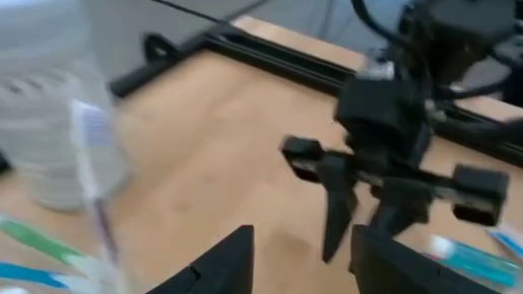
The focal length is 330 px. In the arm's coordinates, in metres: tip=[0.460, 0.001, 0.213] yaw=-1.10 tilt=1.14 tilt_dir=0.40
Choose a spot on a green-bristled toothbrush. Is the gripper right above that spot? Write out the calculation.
Green-bristled toothbrush: at (57, 249)
Where the gripper would land: below the picture
Error right in the picture ≈ -0.155 m
Error up in the picture ≈ 0.074 m
Picture right, in the arm's axes = (cos(yaw), sin(yaw)) = (cos(-1.10), sin(-1.10)) = (0.454, -0.891)
Picture up, in the arm's axes = (-sin(yaw), cos(yaw)) = (0.891, 0.454)
Move = error right * picture right + error up * picture up = -0.155 * (0.454, -0.891) + 0.074 * (0.891, 0.454) = (-0.004, 0.172) m
Goal = tip + move = (0.460, 0.001) + (-0.004, 0.172) = (0.456, 0.173) m
Length of the move = sqrt((-0.004)^2 + 0.172^2) = 0.172 m
Lined up (within 0.02 m)? 0.172 >= 0.02, so no
